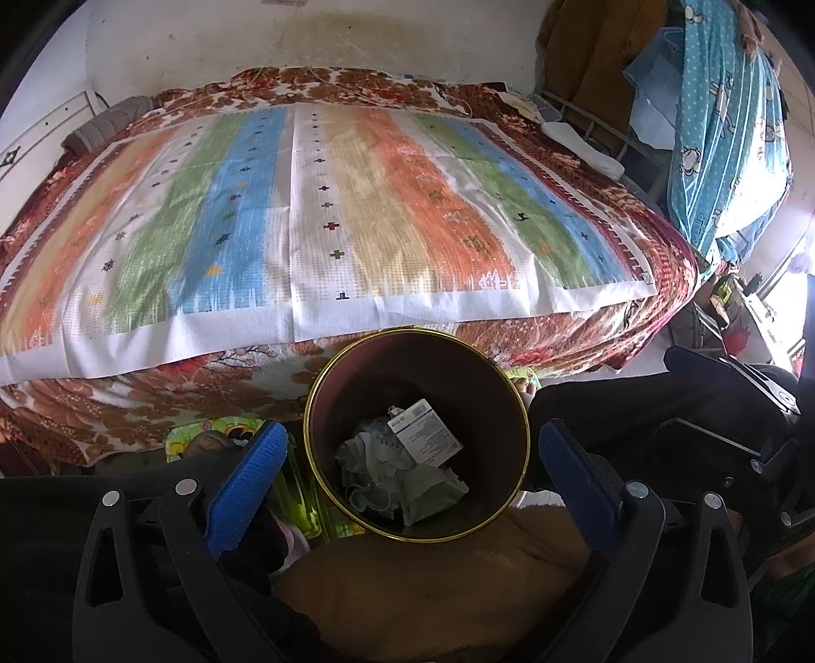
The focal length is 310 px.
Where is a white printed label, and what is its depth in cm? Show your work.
Pixel: (425, 423)
Edge pixels: (406, 449), (442, 421)
Apparent size = √((442 − 406)² + (449 − 421)²) = 46 px
True size ≈ 6.9 cm
Distance = focal length × true size / apparent size = 310 × 6.9 / 46 = 46.5 cm
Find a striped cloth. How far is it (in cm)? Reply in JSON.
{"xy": [305, 214], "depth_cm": 38.3}
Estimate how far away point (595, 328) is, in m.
0.514
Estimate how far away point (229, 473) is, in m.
0.070
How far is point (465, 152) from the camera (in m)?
0.683
